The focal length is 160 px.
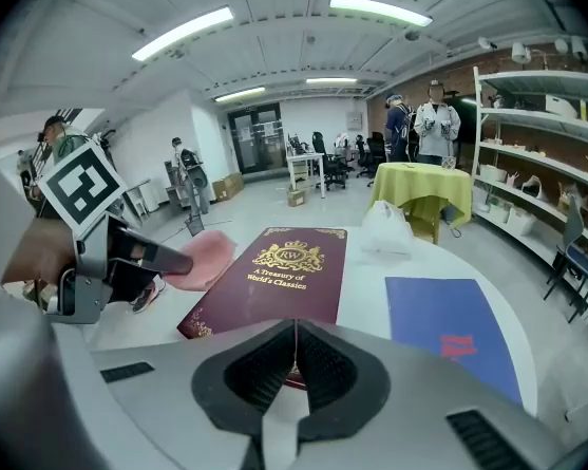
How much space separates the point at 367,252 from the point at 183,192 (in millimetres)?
4303

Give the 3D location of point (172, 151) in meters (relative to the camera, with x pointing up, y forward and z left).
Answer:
(1.937, 2.961, 2.786)

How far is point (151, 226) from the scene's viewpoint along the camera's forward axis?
2.721 meters

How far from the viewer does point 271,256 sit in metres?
0.221

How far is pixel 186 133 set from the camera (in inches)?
112.39

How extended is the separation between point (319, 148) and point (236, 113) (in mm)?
3670

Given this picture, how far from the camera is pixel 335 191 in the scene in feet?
9.739

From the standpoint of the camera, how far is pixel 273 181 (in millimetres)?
4849

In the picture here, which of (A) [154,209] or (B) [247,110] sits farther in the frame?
(B) [247,110]

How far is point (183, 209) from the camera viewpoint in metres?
3.591

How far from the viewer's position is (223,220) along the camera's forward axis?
249.4 centimetres

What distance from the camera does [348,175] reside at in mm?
4174

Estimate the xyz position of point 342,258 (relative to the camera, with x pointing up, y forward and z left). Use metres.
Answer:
(-0.029, 0.194, -0.061)

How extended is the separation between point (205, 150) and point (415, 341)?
443.3 cm

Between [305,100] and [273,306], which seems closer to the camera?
[273,306]

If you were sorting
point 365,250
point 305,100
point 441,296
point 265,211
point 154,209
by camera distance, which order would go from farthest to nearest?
1. point 305,100
2. point 154,209
3. point 265,211
4. point 365,250
5. point 441,296

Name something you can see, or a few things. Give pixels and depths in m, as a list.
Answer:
- cloth (198, 259): 0.209 m
- yellow-green covered table (421, 187): 0.686 m

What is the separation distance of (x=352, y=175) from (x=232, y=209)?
10.709 ft
